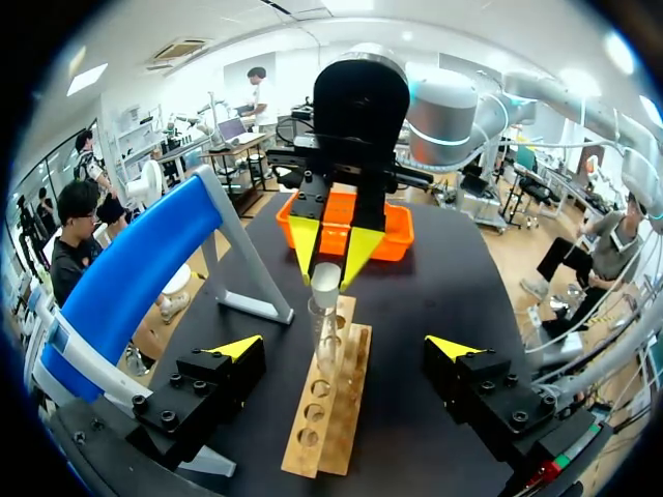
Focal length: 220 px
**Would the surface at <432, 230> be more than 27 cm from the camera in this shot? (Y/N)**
Y

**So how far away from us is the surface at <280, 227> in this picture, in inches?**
Looks like 22.8 in.

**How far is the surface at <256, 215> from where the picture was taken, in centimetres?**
The depth is 62.6 cm.

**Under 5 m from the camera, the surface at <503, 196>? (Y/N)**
Y

